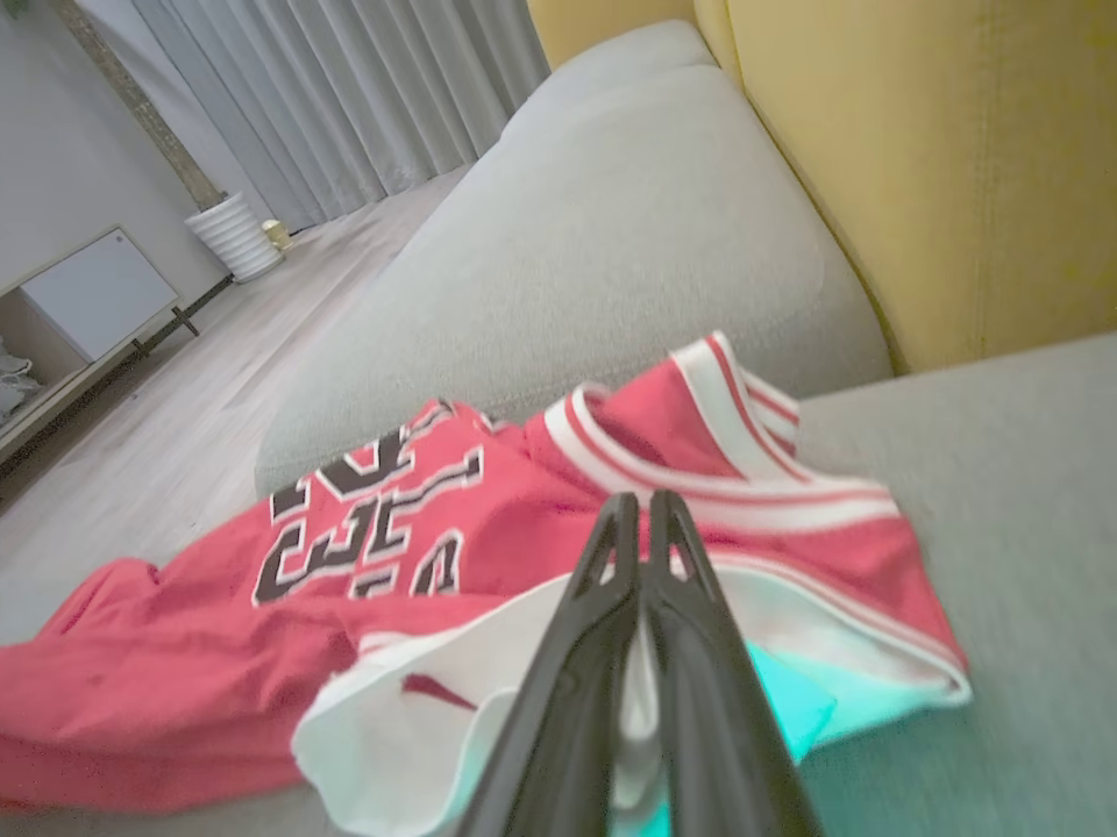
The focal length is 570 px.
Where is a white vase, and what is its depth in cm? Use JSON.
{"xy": [230, 231], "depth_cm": 286.3}
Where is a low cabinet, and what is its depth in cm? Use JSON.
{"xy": [11, 348], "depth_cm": 195.6}
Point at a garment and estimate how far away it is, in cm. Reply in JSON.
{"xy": [184, 687], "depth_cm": 17.9}
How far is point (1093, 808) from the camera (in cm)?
11.9
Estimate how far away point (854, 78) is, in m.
0.378
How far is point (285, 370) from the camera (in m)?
1.723
